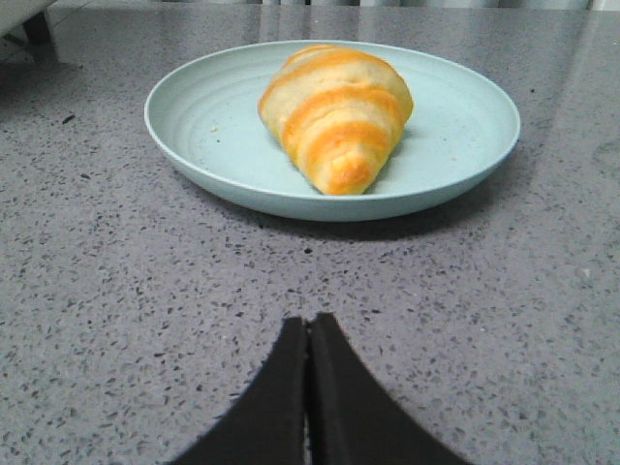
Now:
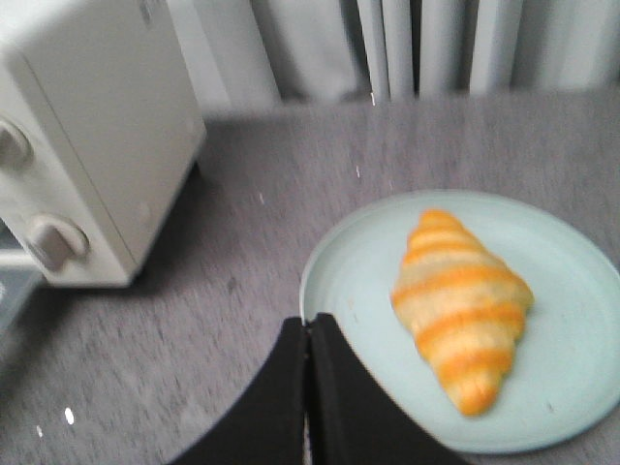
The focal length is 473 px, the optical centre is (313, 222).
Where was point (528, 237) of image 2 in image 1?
[410, 79]
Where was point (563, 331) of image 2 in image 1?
[443, 145]
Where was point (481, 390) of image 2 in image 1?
[353, 164]
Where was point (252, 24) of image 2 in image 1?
out of view
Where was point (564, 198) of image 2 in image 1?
hidden
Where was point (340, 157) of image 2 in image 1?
[220, 36]
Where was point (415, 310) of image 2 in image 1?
[282, 100]
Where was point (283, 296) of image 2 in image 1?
[133, 128]
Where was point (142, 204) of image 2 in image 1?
out of view
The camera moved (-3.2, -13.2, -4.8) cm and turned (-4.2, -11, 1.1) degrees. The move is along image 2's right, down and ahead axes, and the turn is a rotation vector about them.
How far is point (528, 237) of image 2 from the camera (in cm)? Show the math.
Match in image 1: (410, 79)
Lens distortion: small
Corrected for the turn = (410, 79) rotated by (4.2, 11, -1.1) degrees = (510, 27)
Shift in y = 27 - 237 = -210 px
Pixels from centre = 27 - 222 = -195 px
Depth = (focal length · move down - pixels from centre · move ahead) / shift = (473 · (-13.2) - (-195) · (-4.8)) / (-210) = (-6243.6 - 936) / (-210) = -7179.6 / (-210) = 34.2 cm
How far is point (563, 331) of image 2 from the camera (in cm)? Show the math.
Match in image 1: (443, 145)
Lens distortion: small
Corrected for the turn = (443, 145) rotated by (4.2, 11, -1.1) degrees = (548, 98)
Shift in y = 98 - 331 = -233 px
Pixels from centre = 98 - 222 = -124 px
Depth = (focal length · move down - pixels from centre · move ahead) / shift = (473 · (-13.2) - (-124) · (-4.8)) / (-233) = (-6243.6 - 595.2) / (-233) = -6838.8 / (-233) = 29.4 cm
